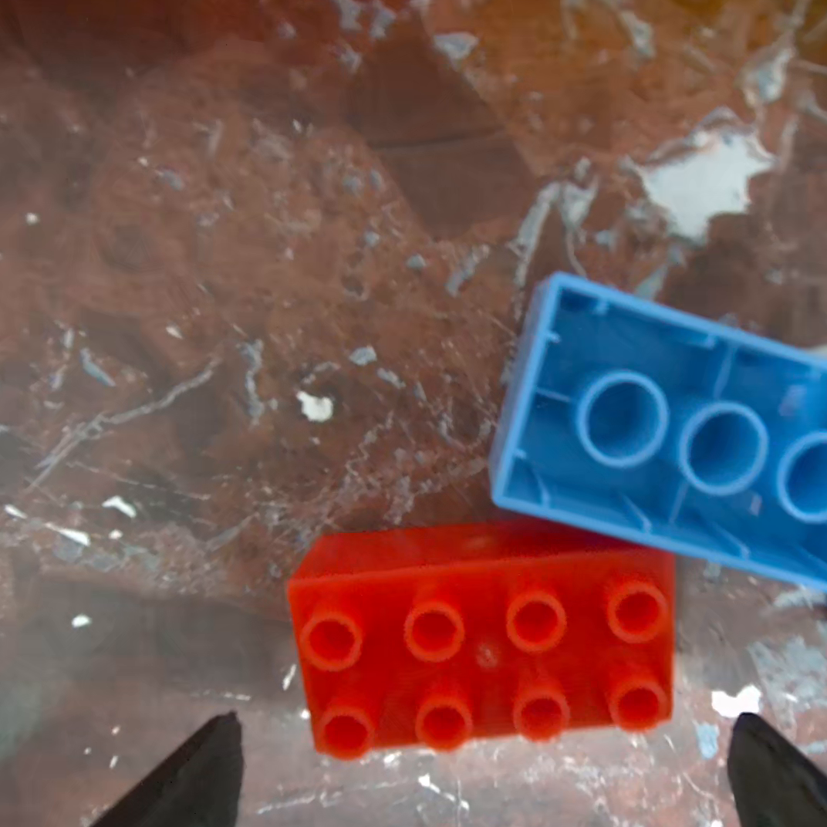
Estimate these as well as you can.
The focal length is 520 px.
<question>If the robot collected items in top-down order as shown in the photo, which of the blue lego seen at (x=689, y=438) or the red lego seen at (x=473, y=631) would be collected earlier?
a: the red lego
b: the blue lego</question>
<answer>b: the blue lego</answer>
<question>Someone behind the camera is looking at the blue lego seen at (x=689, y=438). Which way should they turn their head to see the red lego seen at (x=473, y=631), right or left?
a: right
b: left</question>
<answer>b: left</answer>
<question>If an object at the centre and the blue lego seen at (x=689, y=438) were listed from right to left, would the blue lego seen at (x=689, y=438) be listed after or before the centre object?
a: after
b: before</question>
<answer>b: before</answer>
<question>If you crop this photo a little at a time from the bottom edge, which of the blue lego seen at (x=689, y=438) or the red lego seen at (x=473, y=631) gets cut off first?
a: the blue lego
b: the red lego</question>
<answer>b: the red lego</answer>
